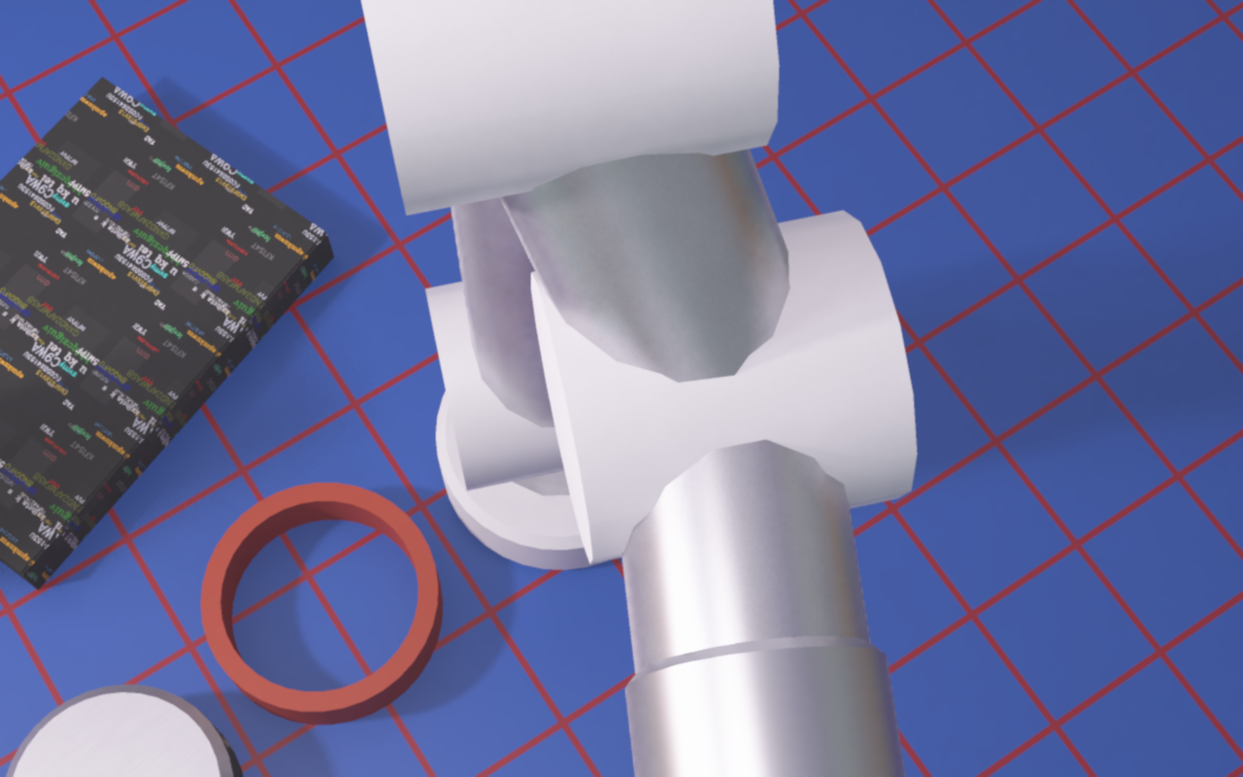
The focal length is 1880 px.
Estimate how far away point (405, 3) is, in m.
0.368
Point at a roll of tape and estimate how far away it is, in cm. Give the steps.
Location: (279, 522)
Edge pixels: (207, 642), (435, 566)
Size in the image = √((435 − 207)² + (642 − 566)²) = 240 px
Actual size ≈ 9.1 cm
Distance = focal length × actual size ÷ size in the image = 1880 × 9.1 ÷ 240 = 71.3 cm
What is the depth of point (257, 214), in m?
0.788
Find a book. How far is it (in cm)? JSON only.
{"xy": [123, 309], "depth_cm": 77.1}
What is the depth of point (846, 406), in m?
0.440
